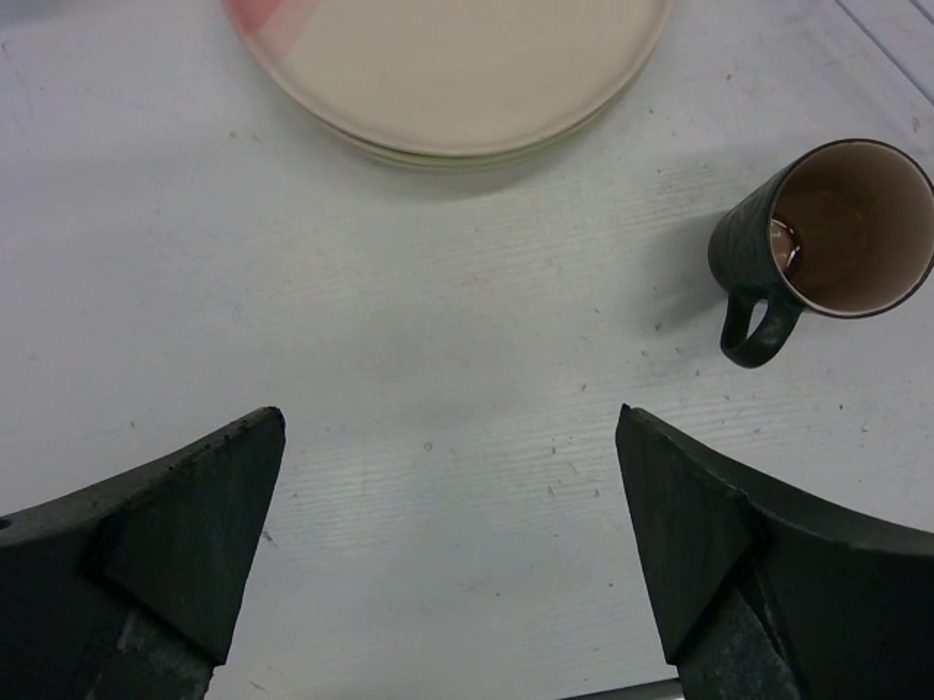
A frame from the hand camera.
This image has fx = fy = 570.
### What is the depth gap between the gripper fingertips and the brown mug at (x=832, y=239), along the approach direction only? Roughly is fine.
The brown mug at (x=832, y=239) is 13 cm ahead.

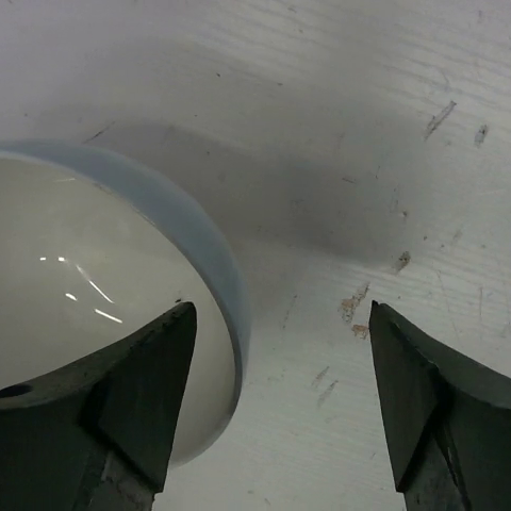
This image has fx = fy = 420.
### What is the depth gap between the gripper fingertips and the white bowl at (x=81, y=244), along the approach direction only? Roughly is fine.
The white bowl at (x=81, y=244) is 4 cm ahead.

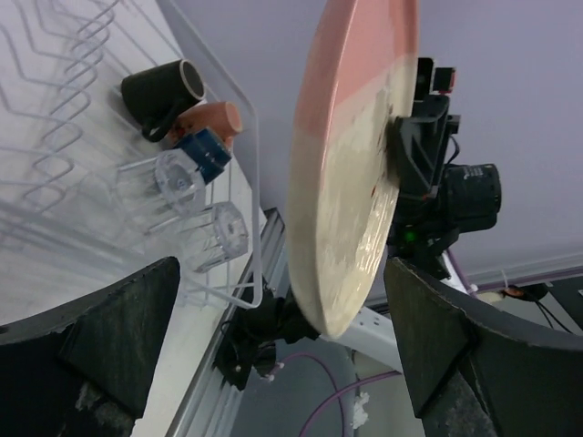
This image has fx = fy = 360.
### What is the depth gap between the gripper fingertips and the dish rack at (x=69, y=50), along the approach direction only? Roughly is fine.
The dish rack at (x=69, y=50) is 32 cm ahead.

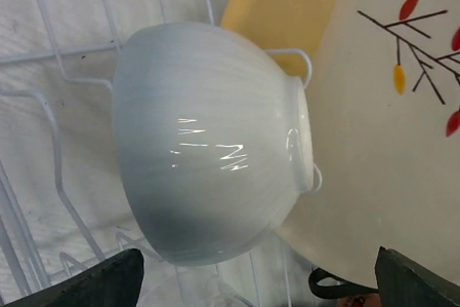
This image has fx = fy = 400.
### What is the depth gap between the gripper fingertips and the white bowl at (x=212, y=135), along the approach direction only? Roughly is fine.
The white bowl at (x=212, y=135) is 4 cm ahead.

